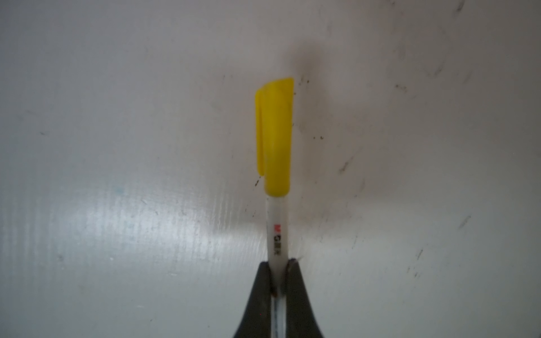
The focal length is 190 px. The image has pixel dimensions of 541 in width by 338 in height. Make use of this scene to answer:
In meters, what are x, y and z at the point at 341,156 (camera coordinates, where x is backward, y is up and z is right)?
(-0.123, 0.006, 0.044)

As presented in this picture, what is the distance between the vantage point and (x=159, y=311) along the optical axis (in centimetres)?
11.7

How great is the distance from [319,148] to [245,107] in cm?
5.0

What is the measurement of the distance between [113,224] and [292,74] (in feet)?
0.408

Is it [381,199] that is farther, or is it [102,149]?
[381,199]

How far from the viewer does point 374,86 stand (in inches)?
4.68

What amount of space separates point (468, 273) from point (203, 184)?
0.782 feet

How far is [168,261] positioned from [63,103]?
90mm

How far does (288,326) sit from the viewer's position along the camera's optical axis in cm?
6.1

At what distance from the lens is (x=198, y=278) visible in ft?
0.387

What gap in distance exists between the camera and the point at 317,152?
119mm

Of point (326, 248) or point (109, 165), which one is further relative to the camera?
point (326, 248)

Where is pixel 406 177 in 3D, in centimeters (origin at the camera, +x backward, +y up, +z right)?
(-13.7, -0.8, 9.6)

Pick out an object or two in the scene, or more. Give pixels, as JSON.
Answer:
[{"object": "pen", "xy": [276, 231]}, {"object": "yellow cap", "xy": [276, 134]}]

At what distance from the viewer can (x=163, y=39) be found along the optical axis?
90mm

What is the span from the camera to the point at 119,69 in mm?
89

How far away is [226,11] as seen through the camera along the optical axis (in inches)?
3.71

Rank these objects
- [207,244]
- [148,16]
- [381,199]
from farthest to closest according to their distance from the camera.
[381,199]
[207,244]
[148,16]
